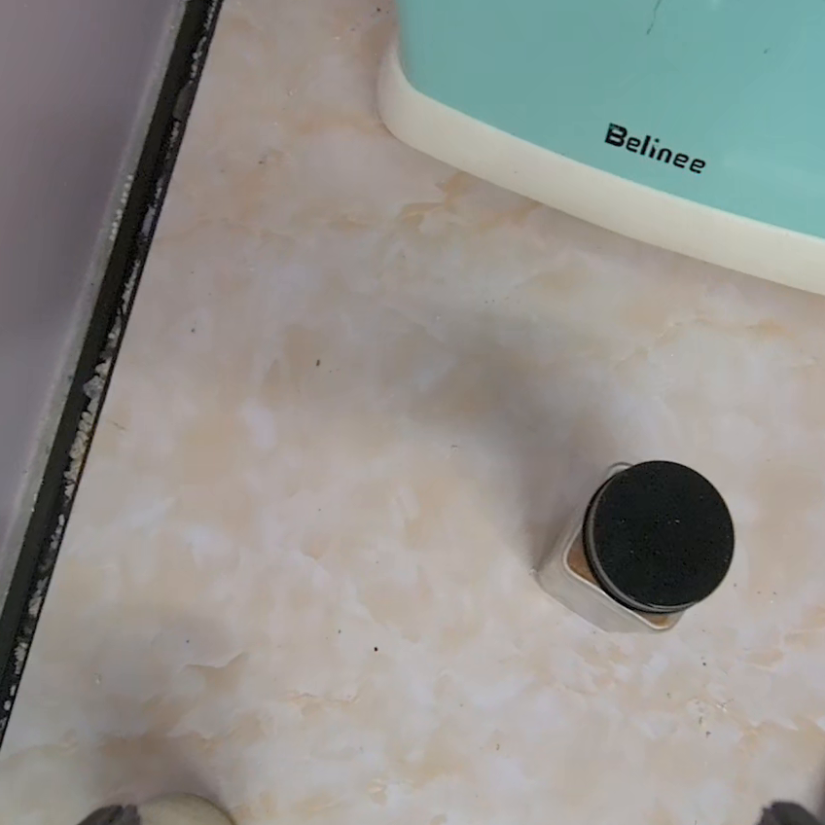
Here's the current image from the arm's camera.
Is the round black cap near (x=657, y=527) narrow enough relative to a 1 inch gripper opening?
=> no
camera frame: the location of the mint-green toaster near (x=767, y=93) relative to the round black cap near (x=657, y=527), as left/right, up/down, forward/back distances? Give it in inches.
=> 2.0 inches to the right; 5.5 inches up; 1.4 inches forward
